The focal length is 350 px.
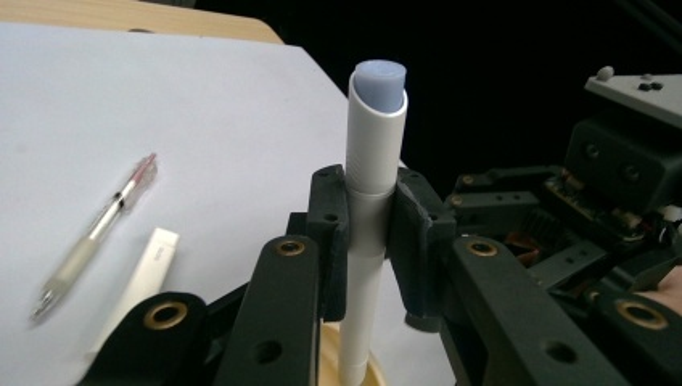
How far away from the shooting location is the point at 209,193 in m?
0.313

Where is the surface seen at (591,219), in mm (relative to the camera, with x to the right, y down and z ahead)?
(114, 12, 159)

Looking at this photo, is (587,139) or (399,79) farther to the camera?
(587,139)

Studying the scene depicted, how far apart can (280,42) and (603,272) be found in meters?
0.577

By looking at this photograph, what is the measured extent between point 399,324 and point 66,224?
11.33 inches

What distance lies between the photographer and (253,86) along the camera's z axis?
1.466 ft

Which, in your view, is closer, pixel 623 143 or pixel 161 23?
pixel 623 143

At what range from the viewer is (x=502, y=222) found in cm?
18.2

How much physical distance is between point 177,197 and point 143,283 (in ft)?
0.302

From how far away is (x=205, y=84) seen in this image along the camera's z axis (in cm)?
39.8

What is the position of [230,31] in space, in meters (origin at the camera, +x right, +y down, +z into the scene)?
(-0.170, -0.249, 0.534)

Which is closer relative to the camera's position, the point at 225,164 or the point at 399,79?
the point at 399,79

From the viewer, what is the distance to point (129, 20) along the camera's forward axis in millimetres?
421

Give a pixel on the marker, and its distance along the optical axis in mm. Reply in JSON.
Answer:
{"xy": [370, 200], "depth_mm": 99}

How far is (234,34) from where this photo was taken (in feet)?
1.742

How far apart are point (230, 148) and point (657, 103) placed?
0.327 metres

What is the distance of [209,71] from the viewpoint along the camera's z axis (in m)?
0.416

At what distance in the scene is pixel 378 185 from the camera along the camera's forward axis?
3.77 inches
